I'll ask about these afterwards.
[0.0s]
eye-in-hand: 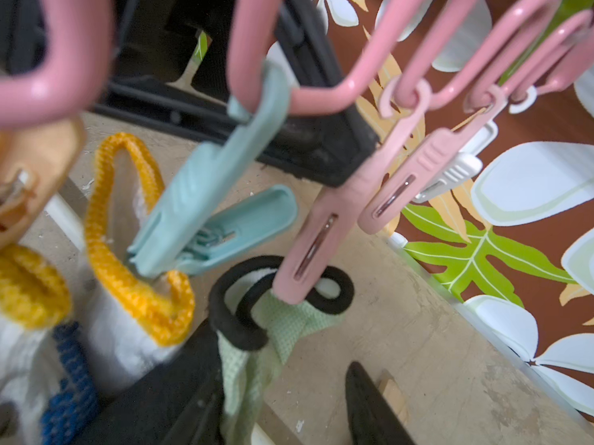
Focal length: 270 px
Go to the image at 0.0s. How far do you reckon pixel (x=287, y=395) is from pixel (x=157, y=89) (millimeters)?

226 mm

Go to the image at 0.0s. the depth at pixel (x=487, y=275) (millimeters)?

356 mm

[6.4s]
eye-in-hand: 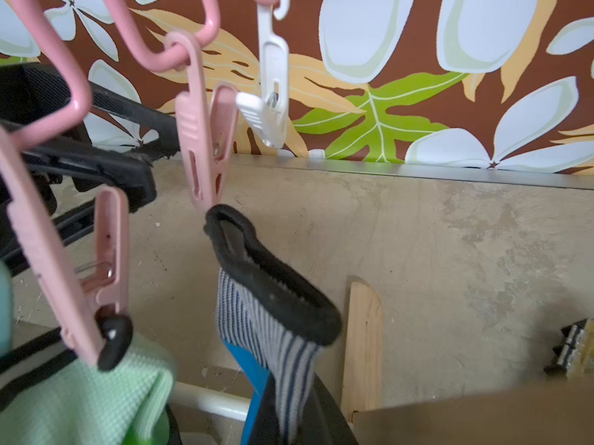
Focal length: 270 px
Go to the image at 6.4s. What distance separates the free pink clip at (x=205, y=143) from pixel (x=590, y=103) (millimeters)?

406 mm

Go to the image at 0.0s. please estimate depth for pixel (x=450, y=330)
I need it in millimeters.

333 mm

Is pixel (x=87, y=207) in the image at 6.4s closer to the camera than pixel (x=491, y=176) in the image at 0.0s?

Yes

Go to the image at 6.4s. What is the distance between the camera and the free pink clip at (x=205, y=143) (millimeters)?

110 mm

